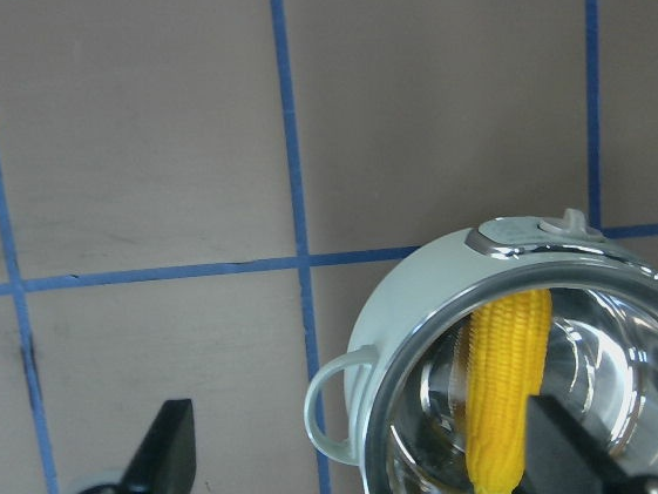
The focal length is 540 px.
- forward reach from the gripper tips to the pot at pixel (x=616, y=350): 22.5 centimeters
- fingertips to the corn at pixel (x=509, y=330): 22.9 centimeters
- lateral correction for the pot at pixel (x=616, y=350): right
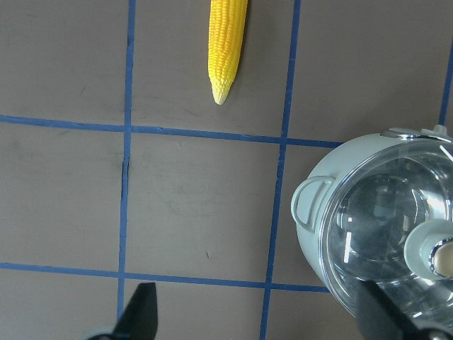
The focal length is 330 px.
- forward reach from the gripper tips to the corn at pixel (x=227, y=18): 30.9 centimeters
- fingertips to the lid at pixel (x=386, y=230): 38.1 centimeters
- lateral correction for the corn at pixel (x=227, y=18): left
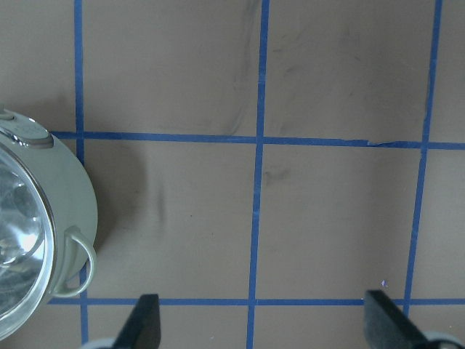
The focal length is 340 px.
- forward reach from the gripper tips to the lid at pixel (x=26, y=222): 26.7 centimeters
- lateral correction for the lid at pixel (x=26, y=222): left
